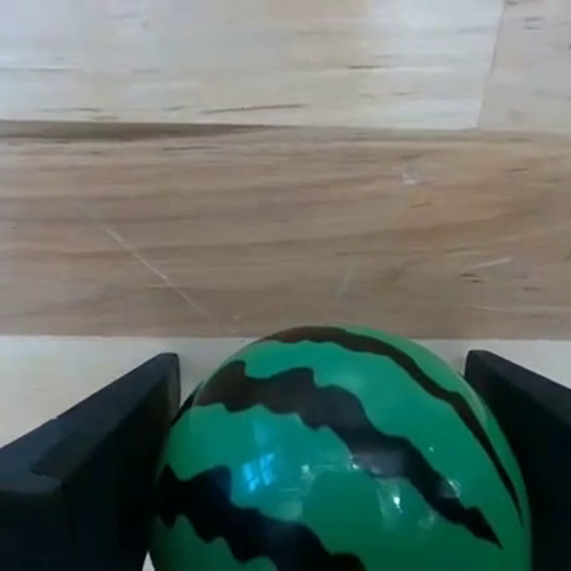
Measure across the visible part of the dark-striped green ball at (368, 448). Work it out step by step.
Actual span ≈ 5.1 cm
Opposite edges: (165, 448), (508, 448)
Span in the image = 508 - 165 = 343 px
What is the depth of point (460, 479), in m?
0.067
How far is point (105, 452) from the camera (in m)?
0.072
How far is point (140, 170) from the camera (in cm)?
8.9
